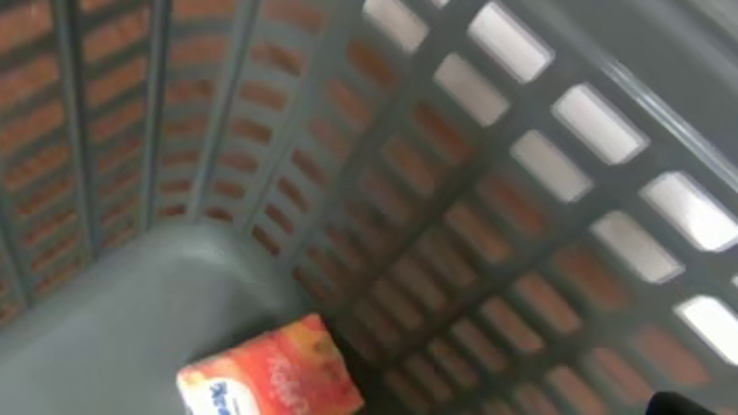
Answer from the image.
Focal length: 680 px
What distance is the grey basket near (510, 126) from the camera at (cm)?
~21.4 cm
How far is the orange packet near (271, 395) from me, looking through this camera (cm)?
~31.4 cm
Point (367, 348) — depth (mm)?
~341 mm
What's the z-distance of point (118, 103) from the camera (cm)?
~24.2 cm
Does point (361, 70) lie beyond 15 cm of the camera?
yes
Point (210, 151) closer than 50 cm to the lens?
yes
